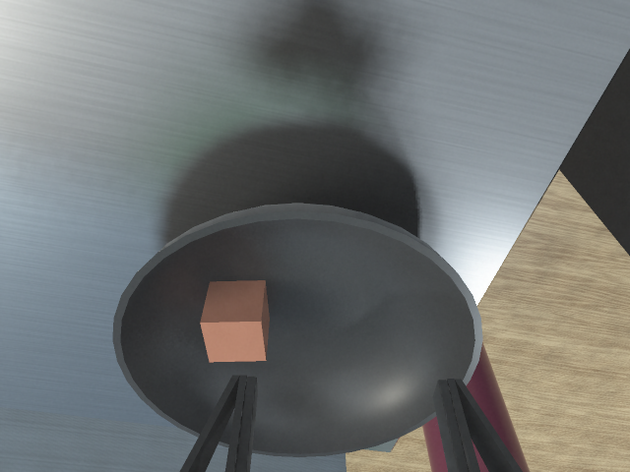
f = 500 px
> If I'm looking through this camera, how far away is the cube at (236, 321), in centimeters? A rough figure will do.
20 centimeters, roughly.
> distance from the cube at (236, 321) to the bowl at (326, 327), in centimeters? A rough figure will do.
The distance is about 6 centimeters.
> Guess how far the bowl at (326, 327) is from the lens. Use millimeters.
Roughly 241 millimeters.
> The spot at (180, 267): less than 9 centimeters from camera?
no
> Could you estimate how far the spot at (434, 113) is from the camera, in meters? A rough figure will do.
The spot at (434, 113) sits about 0.18 meters away.
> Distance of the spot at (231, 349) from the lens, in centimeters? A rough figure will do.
21 centimeters.
